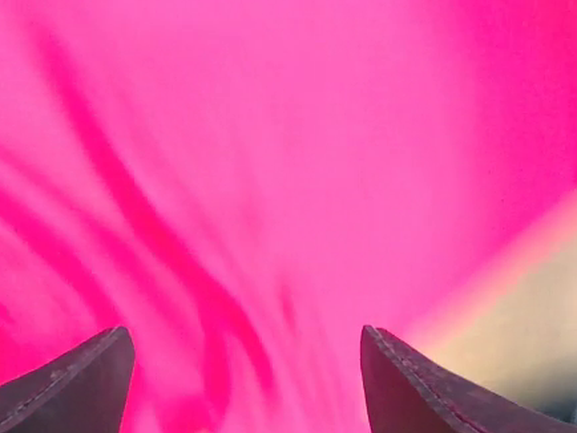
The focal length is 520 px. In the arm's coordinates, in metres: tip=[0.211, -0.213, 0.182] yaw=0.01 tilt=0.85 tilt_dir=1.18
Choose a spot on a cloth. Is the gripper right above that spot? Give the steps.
Cloth: at (242, 160)
Spot straight below the gripper: (136, 274)
Gap right in the picture ≈ 0.069 m
Gap up in the picture ≈ 0.069 m
Picture right, in the arm's axes = (cos(yaw), sin(yaw)) = (cos(0.01), sin(0.01)) = (1.000, 0.010)
Picture up, in the arm's axes = (-sin(yaw), cos(yaw)) = (-0.010, 1.000)
Move = gap right · picture right + gap up · picture up = 0.069 · (1.000, 0.010) + 0.069 · (-0.010, 1.000) = (0.068, 0.070) m
New position = tip + move = (0.211, -0.213) + (0.068, 0.070) = (0.279, -0.143) m
Length of the move = √(0.068² + 0.070²) = 0.098 m
Lined up (within 0.02 m)? 0.098 ≥ 0.02, so no
